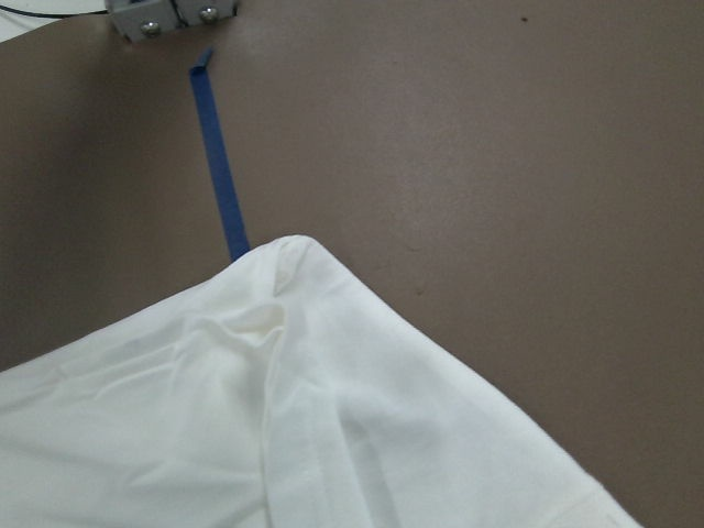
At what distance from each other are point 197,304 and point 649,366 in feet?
0.656

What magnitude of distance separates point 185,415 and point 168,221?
0.307 feet

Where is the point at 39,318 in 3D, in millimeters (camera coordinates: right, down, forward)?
(-144, 26, 233)

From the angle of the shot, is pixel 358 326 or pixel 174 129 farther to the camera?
pixel 174 129

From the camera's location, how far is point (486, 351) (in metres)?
0.222

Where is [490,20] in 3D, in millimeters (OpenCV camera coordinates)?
(78, -139, 291)

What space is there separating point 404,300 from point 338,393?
51mm

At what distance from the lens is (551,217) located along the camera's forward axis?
0.801 ft

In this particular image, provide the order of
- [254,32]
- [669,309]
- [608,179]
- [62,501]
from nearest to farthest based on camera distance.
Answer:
[62,501]
[669,309]
[608,179]
[254,32]

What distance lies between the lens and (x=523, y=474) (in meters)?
0.201

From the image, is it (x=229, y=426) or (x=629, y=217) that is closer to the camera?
(x=229, y=426)

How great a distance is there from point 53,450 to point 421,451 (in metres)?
0.153

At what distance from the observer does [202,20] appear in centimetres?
28.7

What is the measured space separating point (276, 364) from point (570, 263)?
0.464ft

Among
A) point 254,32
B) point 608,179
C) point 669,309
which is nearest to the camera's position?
point 669,309

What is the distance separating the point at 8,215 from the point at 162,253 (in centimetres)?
8.4

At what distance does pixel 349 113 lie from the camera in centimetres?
27.0

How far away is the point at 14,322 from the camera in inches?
9.18

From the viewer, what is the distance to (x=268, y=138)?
26.6 cm

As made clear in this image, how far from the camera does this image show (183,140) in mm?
267

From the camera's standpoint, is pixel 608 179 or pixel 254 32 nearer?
pixel 608 179

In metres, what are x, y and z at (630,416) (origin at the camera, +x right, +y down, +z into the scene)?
(0.114, 0.064, 0.209)

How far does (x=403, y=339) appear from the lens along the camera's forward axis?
0.736 feet
